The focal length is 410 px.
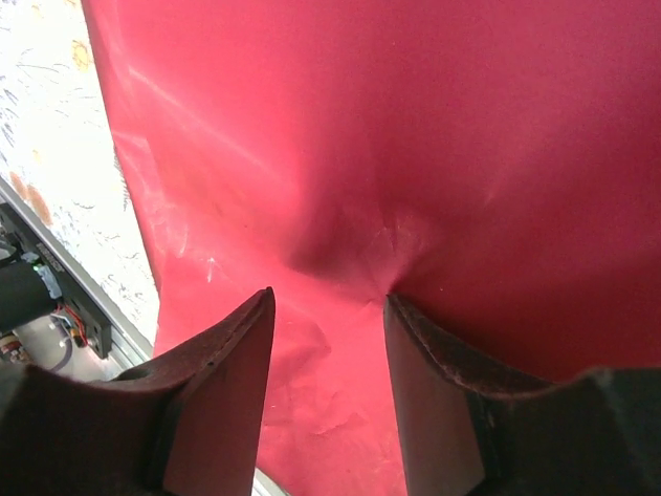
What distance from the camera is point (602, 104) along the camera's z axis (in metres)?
0.09

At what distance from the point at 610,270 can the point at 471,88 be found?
58 millimetres

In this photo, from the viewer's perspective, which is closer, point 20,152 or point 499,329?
point 499,329

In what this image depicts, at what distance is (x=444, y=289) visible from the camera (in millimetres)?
137

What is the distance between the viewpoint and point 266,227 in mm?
175

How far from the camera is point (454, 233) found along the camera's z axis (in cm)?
12.5

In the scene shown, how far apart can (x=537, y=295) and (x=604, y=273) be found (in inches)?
0.72

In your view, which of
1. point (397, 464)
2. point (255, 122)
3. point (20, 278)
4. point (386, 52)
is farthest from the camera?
point (20, 278)

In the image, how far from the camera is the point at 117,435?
5.0 cm

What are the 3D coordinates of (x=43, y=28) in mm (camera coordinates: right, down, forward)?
(-171, -131, 244)

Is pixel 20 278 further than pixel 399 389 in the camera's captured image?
Yes

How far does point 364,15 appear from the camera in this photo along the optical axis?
116 mm

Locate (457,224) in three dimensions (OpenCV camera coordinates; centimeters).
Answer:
(3.8, -0.7, 12.4)

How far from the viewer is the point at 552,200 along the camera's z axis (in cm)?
10.5

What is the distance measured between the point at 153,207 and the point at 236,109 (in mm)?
109

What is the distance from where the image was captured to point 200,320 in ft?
0.80

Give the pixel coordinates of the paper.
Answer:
(185, 103)

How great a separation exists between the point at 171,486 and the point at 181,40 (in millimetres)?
162
